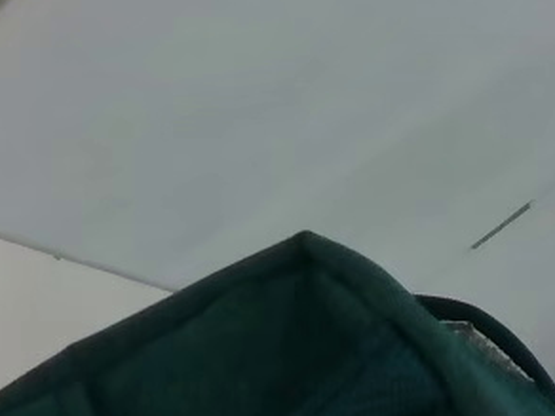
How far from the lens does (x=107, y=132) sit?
0.463m

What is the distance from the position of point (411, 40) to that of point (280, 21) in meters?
0.072

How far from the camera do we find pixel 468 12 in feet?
1.637

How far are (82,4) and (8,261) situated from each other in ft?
0.433

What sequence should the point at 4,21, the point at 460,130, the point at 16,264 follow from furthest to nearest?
the point at 460,130, the point at 16,264, the point at 4,21

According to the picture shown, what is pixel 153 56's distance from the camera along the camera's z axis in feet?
1.440

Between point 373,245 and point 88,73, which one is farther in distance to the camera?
point 373,245

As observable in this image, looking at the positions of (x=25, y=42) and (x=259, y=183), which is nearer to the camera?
(x=25, y=42)

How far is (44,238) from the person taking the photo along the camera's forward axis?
50.1 centimetres

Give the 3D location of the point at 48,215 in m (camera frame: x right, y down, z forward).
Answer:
(-0.097, 0.003, 0.490)

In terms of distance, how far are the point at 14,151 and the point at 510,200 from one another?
31.3 cm

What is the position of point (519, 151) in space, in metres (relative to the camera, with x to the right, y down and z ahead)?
(0.128, -0.030, 0.615)

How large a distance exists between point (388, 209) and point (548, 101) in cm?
9.8

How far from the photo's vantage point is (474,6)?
0.499 m

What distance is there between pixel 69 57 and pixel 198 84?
0.060 m

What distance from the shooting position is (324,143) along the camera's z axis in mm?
533

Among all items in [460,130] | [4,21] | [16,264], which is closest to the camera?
[4,21]

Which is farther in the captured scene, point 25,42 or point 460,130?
point 460,130

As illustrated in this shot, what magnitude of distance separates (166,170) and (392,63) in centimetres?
10.9

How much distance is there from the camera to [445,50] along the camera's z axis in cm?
51.4

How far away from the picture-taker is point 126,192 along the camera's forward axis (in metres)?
0.499

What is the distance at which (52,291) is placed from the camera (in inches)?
19.62

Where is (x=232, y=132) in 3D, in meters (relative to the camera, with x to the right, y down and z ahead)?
(-0.019, -0.033, 0.498)
